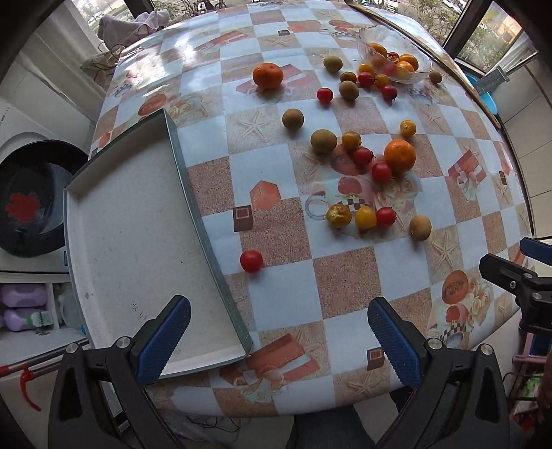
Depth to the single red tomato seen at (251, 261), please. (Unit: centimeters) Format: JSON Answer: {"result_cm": 19.0}
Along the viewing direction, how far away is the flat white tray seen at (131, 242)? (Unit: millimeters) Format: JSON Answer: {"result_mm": 208}
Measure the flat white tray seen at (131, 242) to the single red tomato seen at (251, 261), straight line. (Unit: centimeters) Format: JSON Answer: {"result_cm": 15.0}
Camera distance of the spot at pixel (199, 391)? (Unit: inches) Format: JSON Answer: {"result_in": 7.2}
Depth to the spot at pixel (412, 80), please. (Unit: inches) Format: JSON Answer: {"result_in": 7.8}
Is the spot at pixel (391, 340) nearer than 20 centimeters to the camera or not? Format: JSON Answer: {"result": true}
